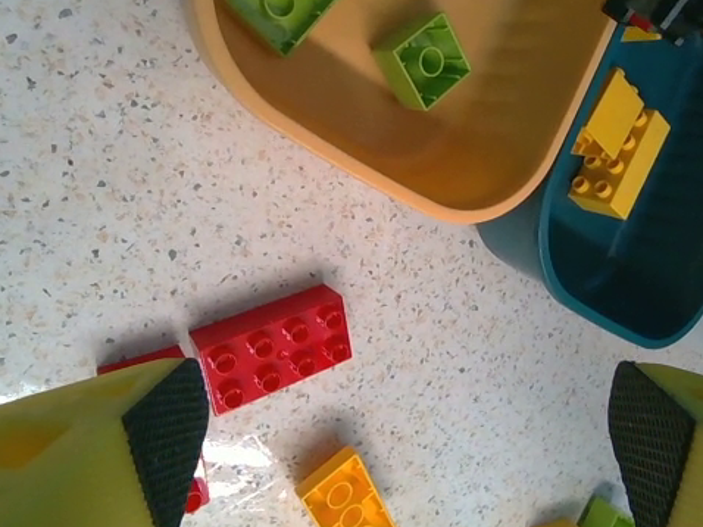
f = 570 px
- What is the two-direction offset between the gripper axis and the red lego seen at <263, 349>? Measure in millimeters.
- left: 60 millimeters and down: 97 millimeters
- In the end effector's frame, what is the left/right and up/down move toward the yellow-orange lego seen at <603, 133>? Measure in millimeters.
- right: 105 millimeters and down: 45 millimeters
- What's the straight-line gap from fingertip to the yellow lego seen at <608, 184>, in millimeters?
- 261 millimeters
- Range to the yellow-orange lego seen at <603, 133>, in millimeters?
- 308 millimeters
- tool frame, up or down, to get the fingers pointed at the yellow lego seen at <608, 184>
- down
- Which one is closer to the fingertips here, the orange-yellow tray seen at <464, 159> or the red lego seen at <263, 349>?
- the red lego
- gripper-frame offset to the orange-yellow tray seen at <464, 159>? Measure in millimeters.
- right: 26 millimeters, down: 44 millimeters and forward: 184 millimeters
